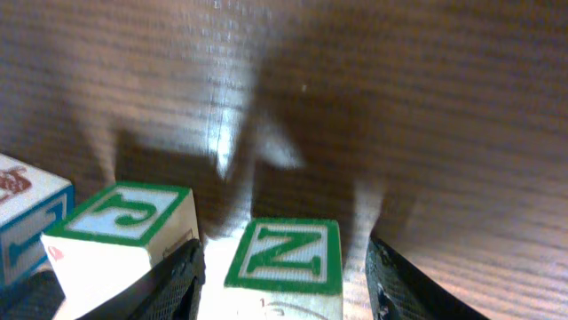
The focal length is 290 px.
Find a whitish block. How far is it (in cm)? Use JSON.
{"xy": [282, 281], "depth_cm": 7.0}
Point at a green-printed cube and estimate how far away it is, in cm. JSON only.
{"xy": [127, 228], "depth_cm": 7.8}
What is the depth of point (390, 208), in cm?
8.7
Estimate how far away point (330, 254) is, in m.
0.077
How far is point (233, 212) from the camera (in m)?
0.096
